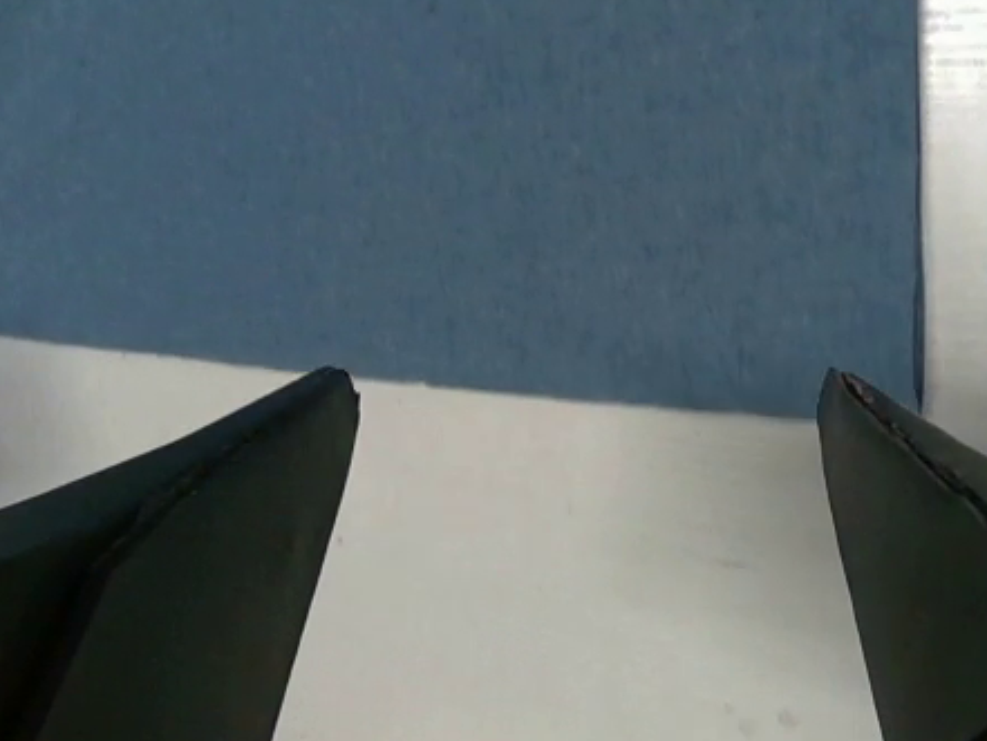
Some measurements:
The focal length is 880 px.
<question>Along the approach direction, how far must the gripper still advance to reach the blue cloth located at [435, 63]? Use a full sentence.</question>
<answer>Projected onto the approach axis, the distance from the fingertips to the blue cloth located at [435, 63] comes to 17.1 cm.</answer>
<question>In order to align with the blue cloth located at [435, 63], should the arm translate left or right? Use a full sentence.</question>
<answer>From the hand's current position, the blue cloth located at [435, 63] is to the left.</answer>
